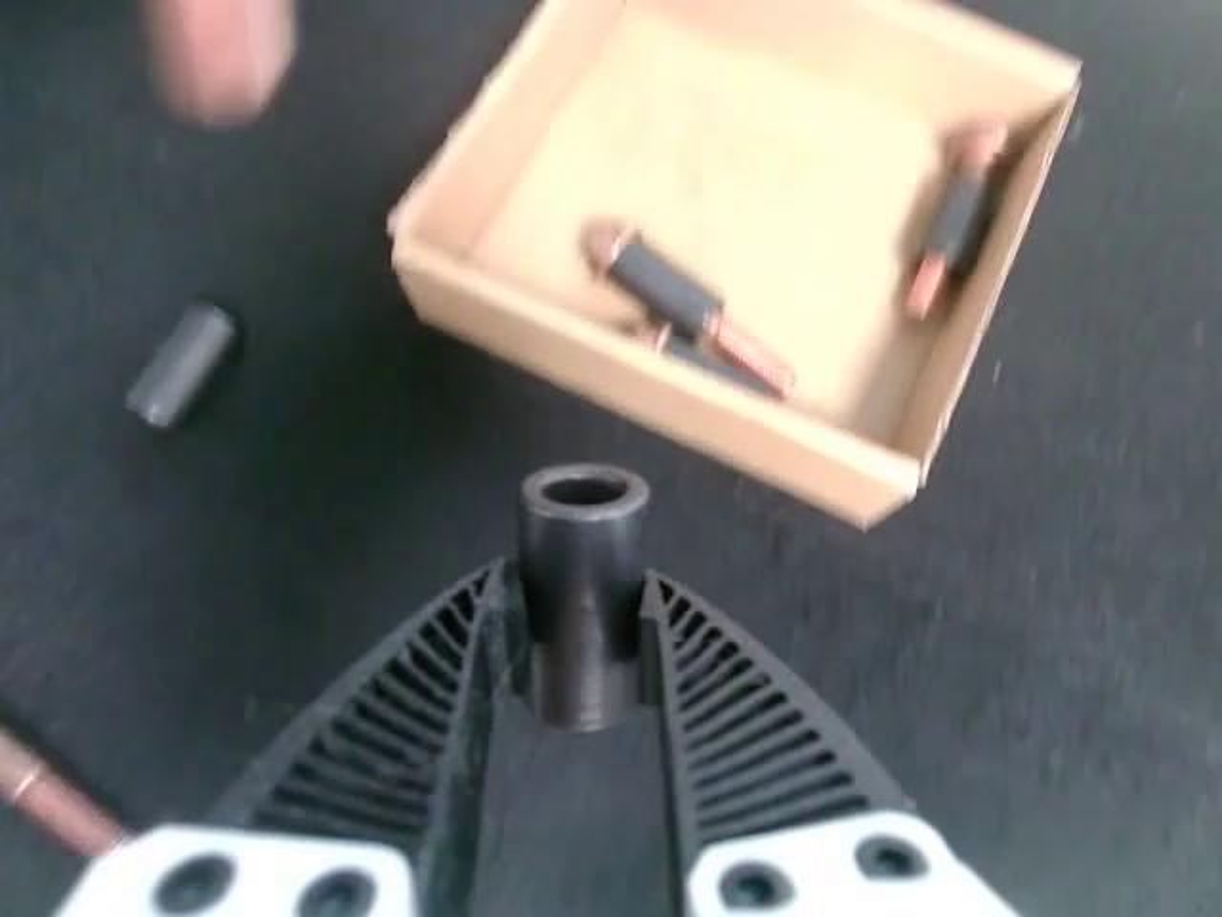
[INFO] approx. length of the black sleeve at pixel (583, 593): 40 mm.
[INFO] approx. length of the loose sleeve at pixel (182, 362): 44 mm.
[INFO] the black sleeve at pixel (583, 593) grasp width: 17 mm.
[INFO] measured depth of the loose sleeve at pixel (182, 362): 249 mm.
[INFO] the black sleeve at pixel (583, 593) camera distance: 122 mm.
